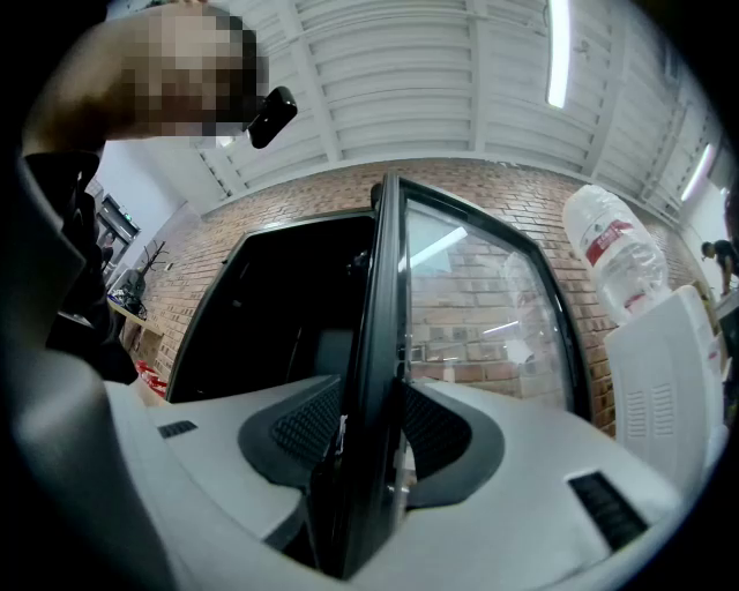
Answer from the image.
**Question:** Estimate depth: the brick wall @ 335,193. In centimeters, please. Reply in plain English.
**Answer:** In camera coordinates, the brick wall @ 335,193 has a depth of 113.4 cm.

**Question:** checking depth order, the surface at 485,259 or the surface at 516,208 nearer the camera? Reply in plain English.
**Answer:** Between the surface at 516,208 and the surface at 485,259, the nearer to the camera turns out to be the surface at 485,259.

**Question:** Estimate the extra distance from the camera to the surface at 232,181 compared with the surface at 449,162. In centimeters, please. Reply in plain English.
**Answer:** The surface at 232,181 is more remote from the camera than the surface at 449,162 by 72.7 cm.

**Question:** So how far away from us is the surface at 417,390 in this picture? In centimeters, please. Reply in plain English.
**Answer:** Judging by eye, the surface at 417,390 is 8.5 cm from the camera.

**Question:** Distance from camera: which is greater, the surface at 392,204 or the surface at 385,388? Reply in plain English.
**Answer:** Of the surface at 392,204 and the surface at 385,388, the one with the larger depth is the surface at 392,204.

